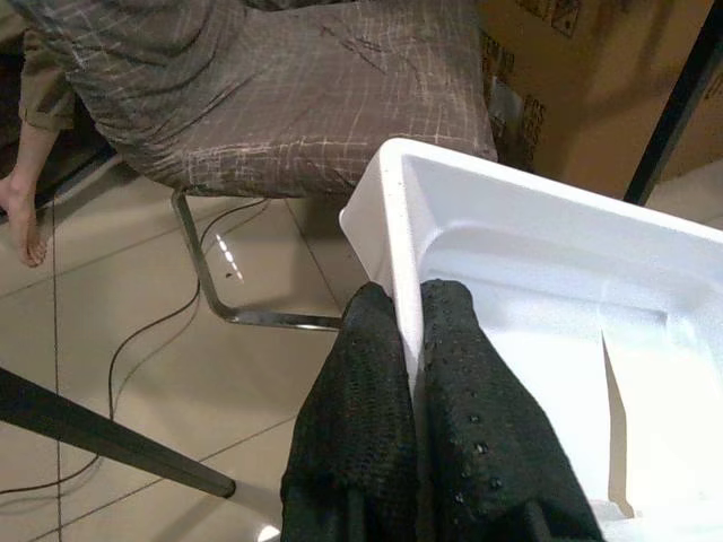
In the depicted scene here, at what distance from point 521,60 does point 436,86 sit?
12.49 inches

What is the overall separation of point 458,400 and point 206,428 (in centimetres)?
80.0

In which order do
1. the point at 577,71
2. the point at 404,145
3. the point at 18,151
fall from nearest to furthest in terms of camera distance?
the point at 404,145 < the point at 577,71 < the point at 18,151

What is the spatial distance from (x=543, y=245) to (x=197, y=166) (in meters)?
0.506

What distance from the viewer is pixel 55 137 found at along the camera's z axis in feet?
3.151

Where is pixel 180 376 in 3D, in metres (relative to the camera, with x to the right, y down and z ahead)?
(-0.328, 0.188, 0.824)

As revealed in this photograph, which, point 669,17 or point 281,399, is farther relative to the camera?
point 281,399

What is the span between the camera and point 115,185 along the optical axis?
1.112m

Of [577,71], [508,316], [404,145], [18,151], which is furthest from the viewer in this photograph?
[18,151]

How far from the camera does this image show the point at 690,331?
6.62 inches

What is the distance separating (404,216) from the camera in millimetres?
97

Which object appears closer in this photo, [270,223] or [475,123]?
[475,123]

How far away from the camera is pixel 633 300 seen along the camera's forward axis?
0.165 m

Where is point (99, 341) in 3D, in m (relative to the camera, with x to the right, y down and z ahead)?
(-0.501, 0.134, 0.877)

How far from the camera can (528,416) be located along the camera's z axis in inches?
2.37

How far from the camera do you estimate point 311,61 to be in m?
0.635

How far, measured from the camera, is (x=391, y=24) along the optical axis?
0.657 meters

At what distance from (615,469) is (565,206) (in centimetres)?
7.5

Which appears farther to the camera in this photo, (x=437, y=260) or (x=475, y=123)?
(x=475, y=123)

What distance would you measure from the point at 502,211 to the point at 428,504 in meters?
0.080

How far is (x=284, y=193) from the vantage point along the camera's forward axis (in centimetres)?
56.5

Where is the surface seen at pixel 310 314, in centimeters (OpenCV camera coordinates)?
(-10.1, 8.2, 87.1)

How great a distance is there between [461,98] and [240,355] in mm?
573
